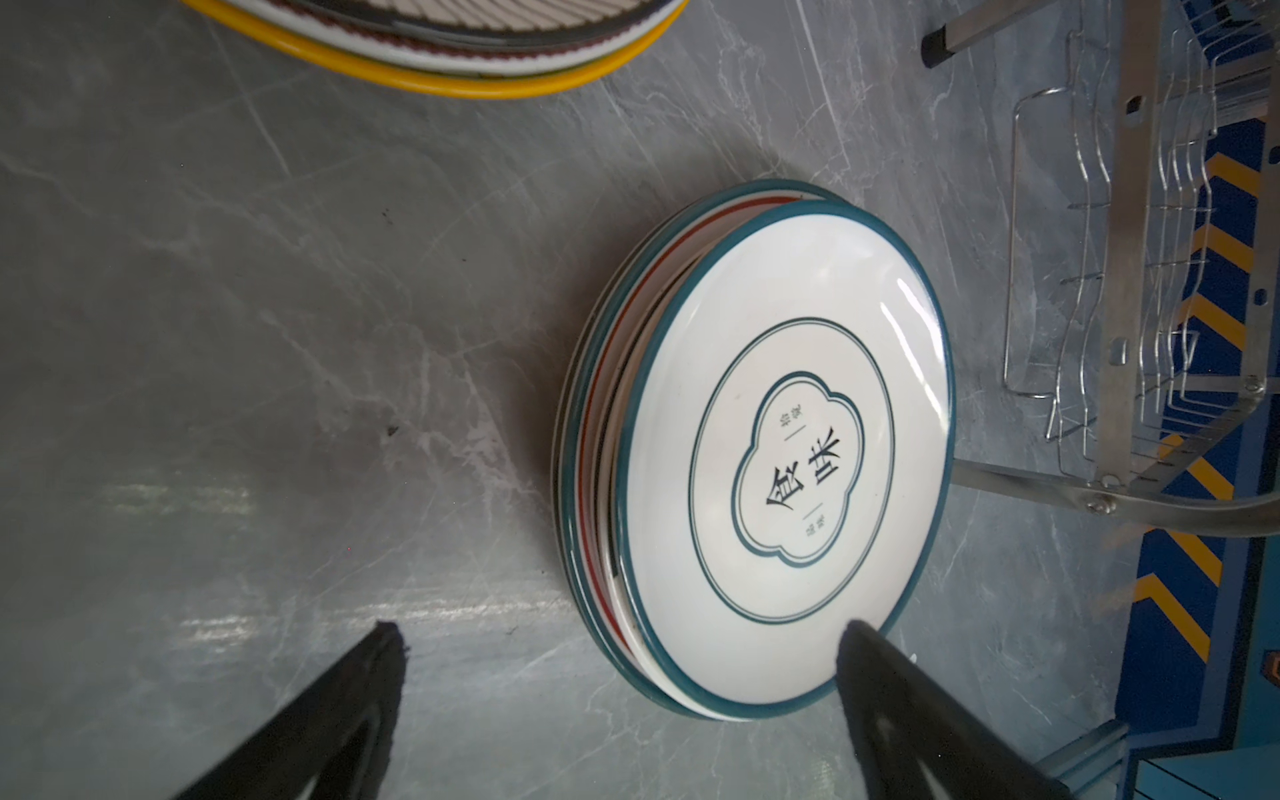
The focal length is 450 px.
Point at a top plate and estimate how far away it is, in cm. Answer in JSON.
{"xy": [784, 454], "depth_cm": 17.9}
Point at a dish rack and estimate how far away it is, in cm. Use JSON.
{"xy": [1157, 45], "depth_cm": 18.2}
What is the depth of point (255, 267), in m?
0.12
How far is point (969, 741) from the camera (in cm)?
6.5
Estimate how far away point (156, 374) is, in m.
0.11
